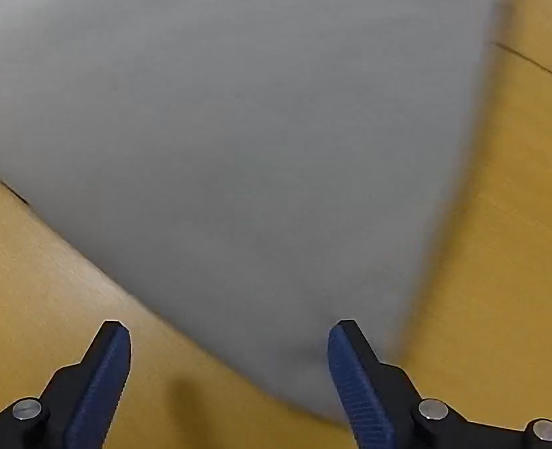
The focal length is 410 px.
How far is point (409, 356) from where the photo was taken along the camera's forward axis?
0.444ft

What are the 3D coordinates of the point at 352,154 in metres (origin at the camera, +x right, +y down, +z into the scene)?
(0.033, -0.029, 0.171)

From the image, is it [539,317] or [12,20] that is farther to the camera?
[12,20]

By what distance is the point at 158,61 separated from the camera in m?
0.20

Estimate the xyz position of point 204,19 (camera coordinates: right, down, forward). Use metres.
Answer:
(-0.039, -0.117, 0.210)

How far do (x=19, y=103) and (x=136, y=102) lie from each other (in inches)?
3.13

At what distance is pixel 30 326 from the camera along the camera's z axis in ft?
0.47

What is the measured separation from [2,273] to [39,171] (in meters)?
0.05

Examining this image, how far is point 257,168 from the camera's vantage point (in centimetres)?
16.9

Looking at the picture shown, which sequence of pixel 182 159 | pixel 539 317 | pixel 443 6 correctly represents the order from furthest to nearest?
pixel 443 6, pixel 182 159, pixel 539 317

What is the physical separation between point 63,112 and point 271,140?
0.368 feet

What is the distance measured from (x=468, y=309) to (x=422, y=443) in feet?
0.27

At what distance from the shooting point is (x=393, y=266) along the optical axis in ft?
0.49

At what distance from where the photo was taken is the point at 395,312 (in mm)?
142

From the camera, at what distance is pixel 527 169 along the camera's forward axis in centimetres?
16.8

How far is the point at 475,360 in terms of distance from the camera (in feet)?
0.43

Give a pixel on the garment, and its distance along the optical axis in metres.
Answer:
(235, 83), 0.189 metres

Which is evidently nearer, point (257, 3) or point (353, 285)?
point (353, 285)
